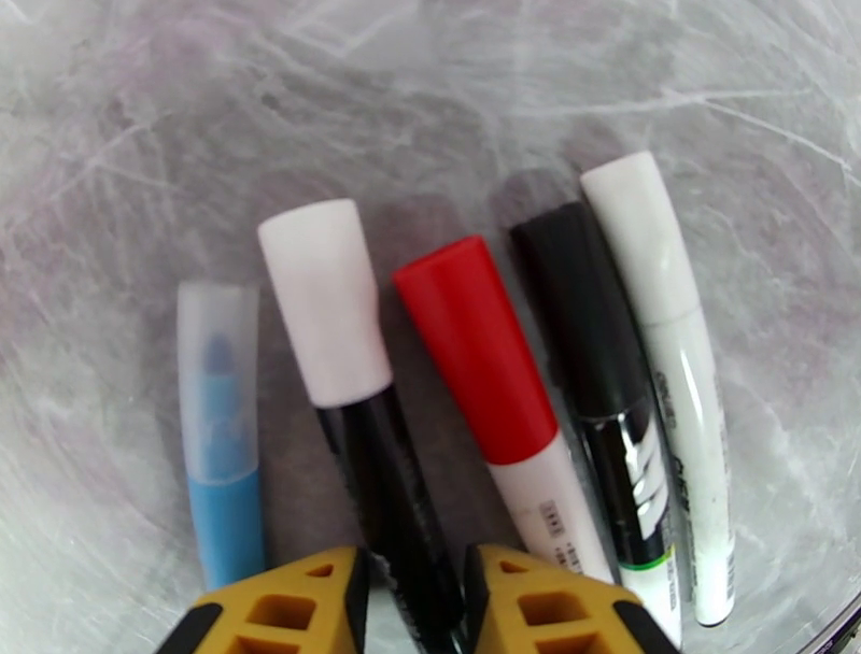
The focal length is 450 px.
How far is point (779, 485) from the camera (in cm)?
10.5
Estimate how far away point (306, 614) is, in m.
0.069
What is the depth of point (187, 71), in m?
0.070
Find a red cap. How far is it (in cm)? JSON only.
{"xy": [452, 292], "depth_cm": 7.0}
